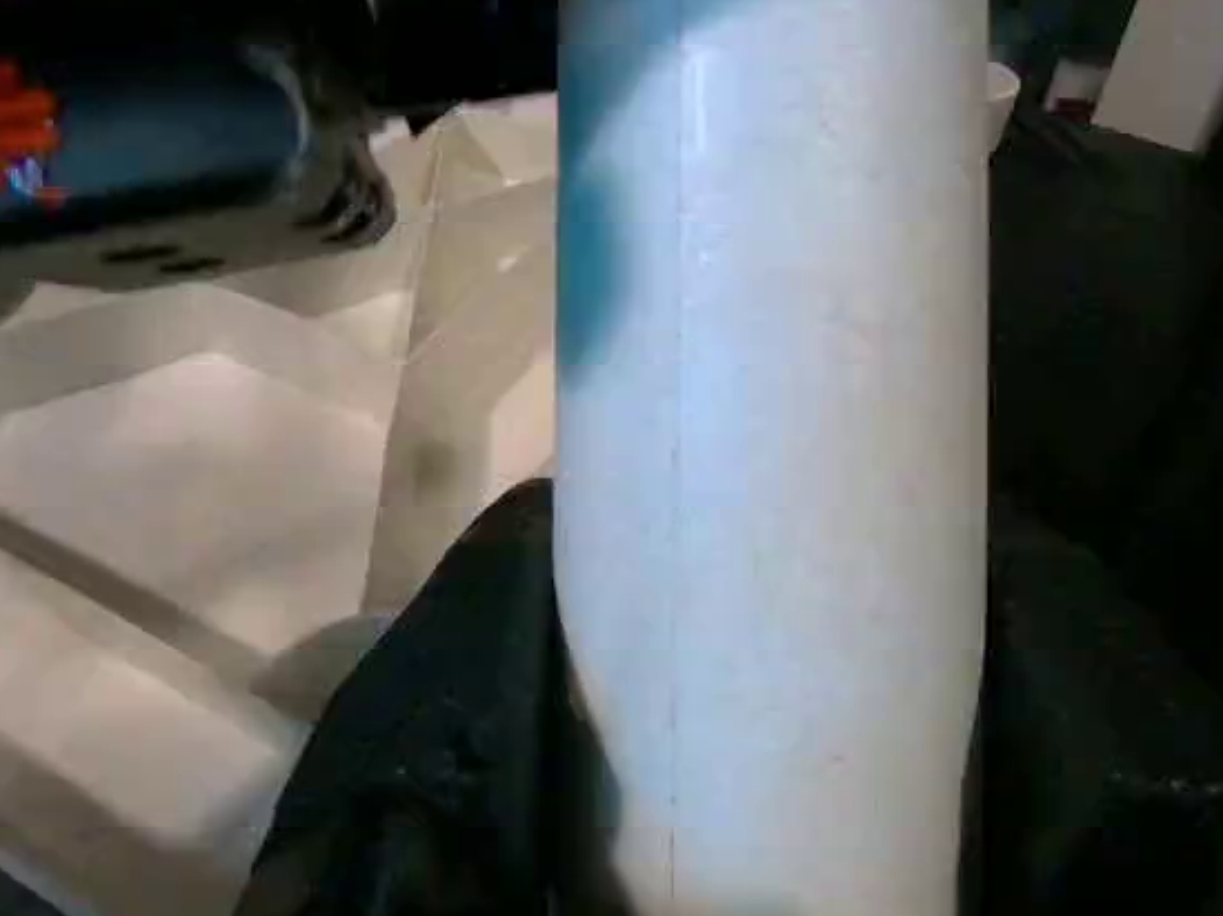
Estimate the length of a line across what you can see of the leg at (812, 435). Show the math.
Real span ≈ 4.0 cm
Endpoints: (559, 434), (986, 436)
Span in the image = √((986 - 559)² + (436 - 434)²) = 427 px
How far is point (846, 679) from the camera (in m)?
0.073
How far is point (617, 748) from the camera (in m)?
0.077
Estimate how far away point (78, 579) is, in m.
0.230
